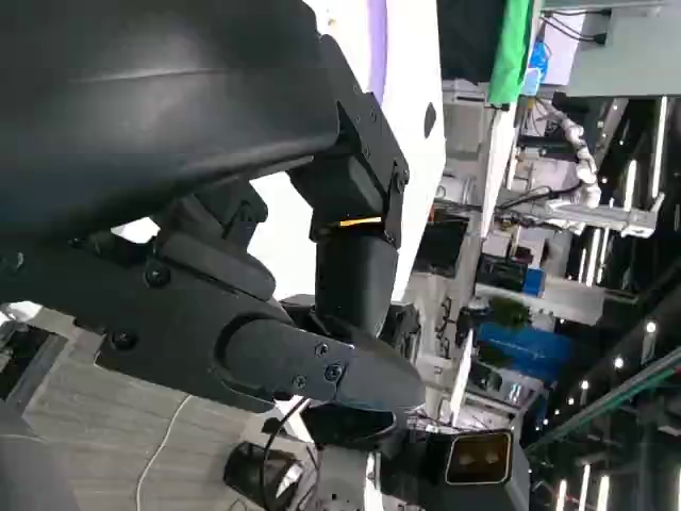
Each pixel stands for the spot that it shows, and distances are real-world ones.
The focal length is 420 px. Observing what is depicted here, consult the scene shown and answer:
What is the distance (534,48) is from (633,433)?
387.9cm

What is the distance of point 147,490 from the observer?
1.446m

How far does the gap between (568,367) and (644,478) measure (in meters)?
1.455

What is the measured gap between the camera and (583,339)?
4.626 meters

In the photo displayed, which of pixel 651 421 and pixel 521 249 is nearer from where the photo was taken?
pixel 651 421

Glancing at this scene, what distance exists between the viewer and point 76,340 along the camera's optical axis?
1.089m

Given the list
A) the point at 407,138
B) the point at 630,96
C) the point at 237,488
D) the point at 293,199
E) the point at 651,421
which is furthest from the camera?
the point at 651,421

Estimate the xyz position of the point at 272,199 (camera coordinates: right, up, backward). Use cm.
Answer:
(-5.5, 4.3, -31.5)

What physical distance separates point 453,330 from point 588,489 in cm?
196.3

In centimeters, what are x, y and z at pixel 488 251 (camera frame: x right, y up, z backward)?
(176.0, 6.5, -517.3)

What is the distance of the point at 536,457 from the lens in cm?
447.4

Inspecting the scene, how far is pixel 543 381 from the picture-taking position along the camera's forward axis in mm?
4697

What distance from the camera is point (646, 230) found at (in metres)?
2.123

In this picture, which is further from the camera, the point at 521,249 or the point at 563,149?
the point at 521,249

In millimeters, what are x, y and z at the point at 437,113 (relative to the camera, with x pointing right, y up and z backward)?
(159, 251, -728)

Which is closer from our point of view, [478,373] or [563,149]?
[563,149]

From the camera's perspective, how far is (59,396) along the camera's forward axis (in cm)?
107.8

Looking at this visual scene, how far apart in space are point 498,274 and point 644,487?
2476 mm

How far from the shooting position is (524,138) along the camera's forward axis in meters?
2.551

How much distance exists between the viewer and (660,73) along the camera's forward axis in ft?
3.770

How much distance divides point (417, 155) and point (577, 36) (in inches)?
40.63

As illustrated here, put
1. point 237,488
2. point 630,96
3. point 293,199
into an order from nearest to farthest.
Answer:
point 293,199, point 630,96, point 237,488

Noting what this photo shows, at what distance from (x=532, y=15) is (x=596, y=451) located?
4.673m
